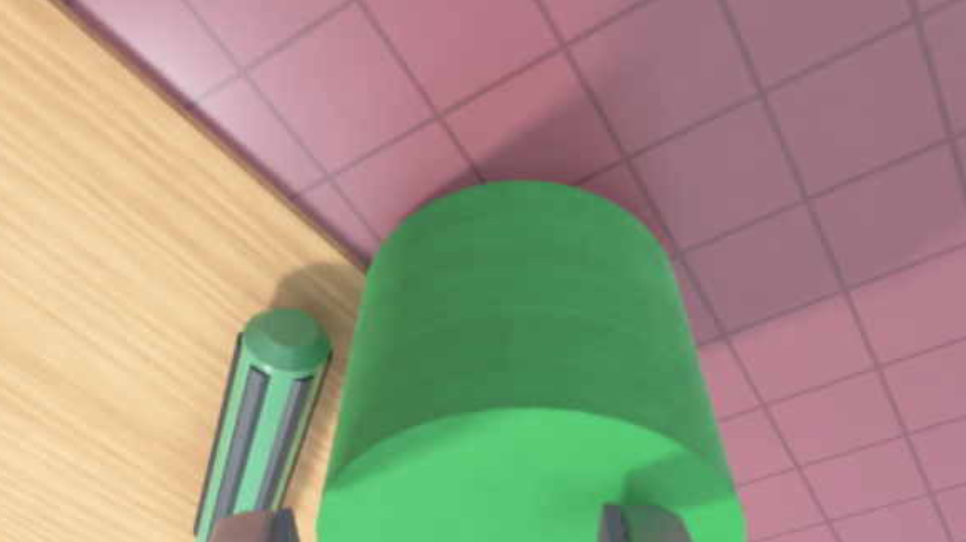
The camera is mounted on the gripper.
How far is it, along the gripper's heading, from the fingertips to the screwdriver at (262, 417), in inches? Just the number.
1.6
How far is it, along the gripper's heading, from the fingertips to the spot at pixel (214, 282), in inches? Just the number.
2.3
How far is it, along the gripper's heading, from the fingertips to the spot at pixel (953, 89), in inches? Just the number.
2.1
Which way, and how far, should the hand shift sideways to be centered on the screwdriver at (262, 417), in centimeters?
left by 3.4
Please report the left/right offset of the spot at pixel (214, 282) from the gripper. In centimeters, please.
left by 4.4
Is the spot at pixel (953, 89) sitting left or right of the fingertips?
right
